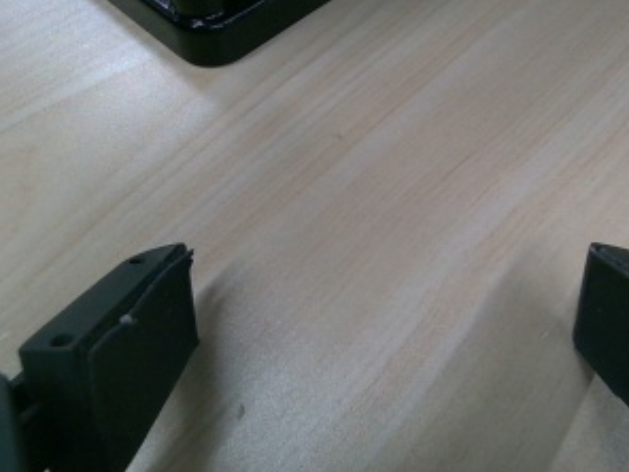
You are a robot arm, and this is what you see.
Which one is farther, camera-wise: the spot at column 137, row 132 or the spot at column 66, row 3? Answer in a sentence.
For the spot at column 137, row 132 versus the spot at column 66, row 3, the deeper object is the spot at column 66, row 3.
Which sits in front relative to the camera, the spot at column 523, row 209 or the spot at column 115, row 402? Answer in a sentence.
When the spot at column 523, row 209 and the spot at column 115, row 402 are compared by distance to the camera, the closer is the spot at column 115, row 402.
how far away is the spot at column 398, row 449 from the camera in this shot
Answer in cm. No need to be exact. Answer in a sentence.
The depth of the spot at column 398, row 449 is 9 centimetres.
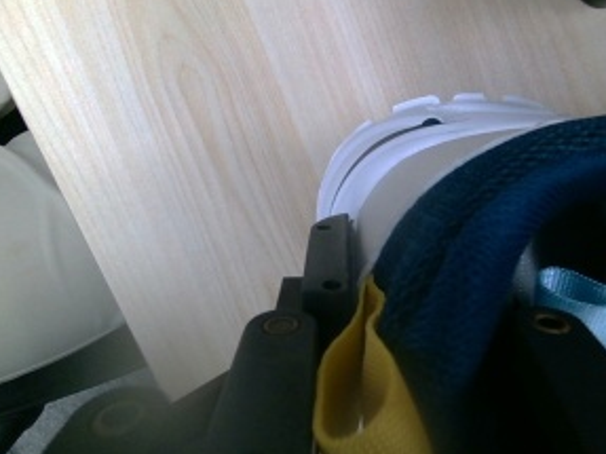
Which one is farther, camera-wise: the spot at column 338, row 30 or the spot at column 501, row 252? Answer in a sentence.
For the spot at column 338, row 30 versus the spot at column 501, row 252, the deeper object is the spot at column 338, row 30.
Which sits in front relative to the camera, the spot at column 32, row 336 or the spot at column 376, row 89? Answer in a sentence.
When the spot at column 32, row 336 and the spot at column 376, row 89 are compared by distance to the camera, the closer is the spot at column 376, row 89.
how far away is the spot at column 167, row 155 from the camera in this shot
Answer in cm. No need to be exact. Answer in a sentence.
The depth of the spot at column 167, row 155 is 20 centimetres.
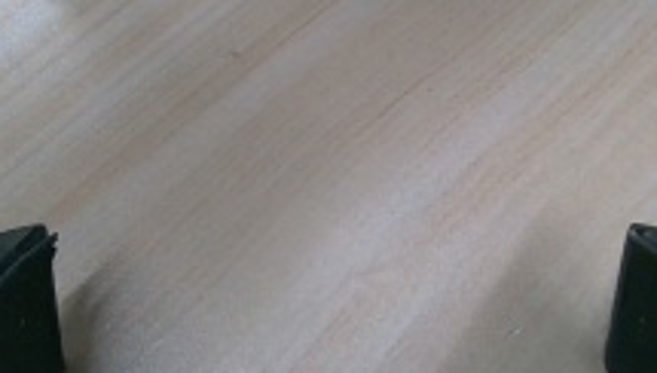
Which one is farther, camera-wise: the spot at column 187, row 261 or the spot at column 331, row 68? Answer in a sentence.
For the spot at column 187, row 261 versus the spot at column 331, row 68, the deeper object is the spot at column 331, row 68.
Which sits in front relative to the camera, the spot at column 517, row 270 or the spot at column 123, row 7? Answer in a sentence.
When the spot at column 517, row 270 and the spot at column 123, row 7 are compared by distance to the camera, the closer is the spot at column 517, row 270.
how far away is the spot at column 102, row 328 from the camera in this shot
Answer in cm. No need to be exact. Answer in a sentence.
The depth of the spot at column 102, row 328 is 10 centimetres.
